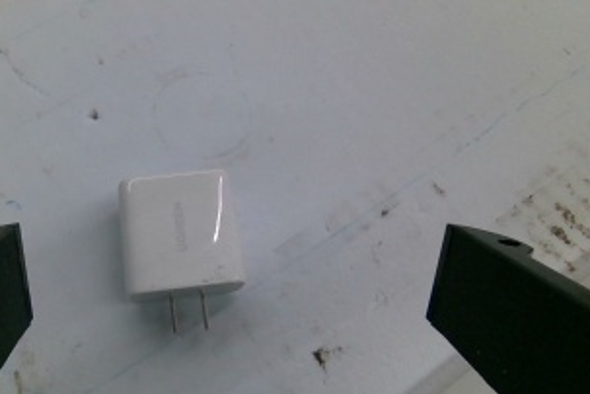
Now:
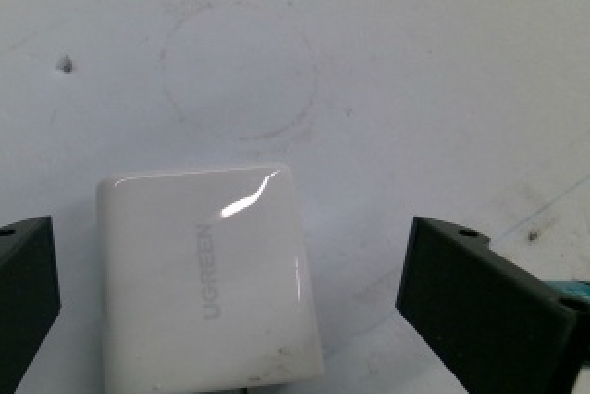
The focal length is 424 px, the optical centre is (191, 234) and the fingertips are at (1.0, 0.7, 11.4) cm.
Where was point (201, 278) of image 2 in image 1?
[176, 230]
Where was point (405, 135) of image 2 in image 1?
[307, 153]
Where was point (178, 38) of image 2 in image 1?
[164, 96]
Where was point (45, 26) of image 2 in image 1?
[80, 90]
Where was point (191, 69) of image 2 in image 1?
[172, 115]
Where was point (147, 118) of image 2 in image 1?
[145, 145]
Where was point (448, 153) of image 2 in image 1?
[334, 163]
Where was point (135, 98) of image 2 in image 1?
[138, 134]
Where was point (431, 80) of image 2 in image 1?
[324, 119]
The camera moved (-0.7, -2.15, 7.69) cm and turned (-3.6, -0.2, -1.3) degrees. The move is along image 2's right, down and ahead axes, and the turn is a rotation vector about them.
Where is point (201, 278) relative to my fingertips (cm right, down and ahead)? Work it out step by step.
Match in image 1: (176, 230)
Lens distortion: small
With the camera's turn undone = (176, 230) rotated by (3.6, 0.2, 1.3) degrees = (178, 203)
Shift in y = 203 − 278 = -75 px
Pixels from centre = 203 − 234 = -31 px
Depth = (focal length × move down − pixels from centre × move ahead) / shift = (424 × (-2.15) − (-31) × 7.69) / (-75) = (-911.6 − (-238.39)) / (-75) = -673.21 / (-75) = 9.0 cm
Right of the camera = (x − centre x) × depth / focal length = (201 − 191) × 9.0 / 424 = 0.2 cm
Down from the camera = (y − centre y) × depth / focal length = (278 − 234) × 9.0 / 424 = 0.9 cm
Offset = (right, down, depth) − fingertips = (0.2, 0.9, 9.0) − (1.0, 0.7, 11.4) = (-0.8, 0.2, -2.4) cm
Is that point where the fingertips would close? yes
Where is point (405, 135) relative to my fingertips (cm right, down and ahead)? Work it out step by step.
Match in image 1: (307, 153)
Lens distortion: small
With the camera's turn undone = (307, 153) rotated by (3.6, 0.2, 1.3) degrees = (312, 128)
Shift in x = 312 − 405 = -93 px
Pixels from centre = 312 − 191 = 121 px
Depth = (focal length × move right − pixels from centre × move ahead) / shift = (424 × (-0.7) − 121 × 7.69) / (-93) = (-296.8 − 930.49) / (-93) = -1227.29 / (-93) = 13.2 cm
Right of the camera = (x − centre x) × depth / focal length = (405 − 191) × 13.2 / 424 = 6.7 cm
Down from the camera = (y − centre y) × depth / focal length = (135 − 234) × 13.2 / 424 = -3.1 cm
Offset = (right, down, depth) − fingertips = (6.7, -3.1, 13.2) − (1.0, 0.7, 11.4) = (5.7, -3.8, 1.8) cm
Is that point where the fingertips would close? no
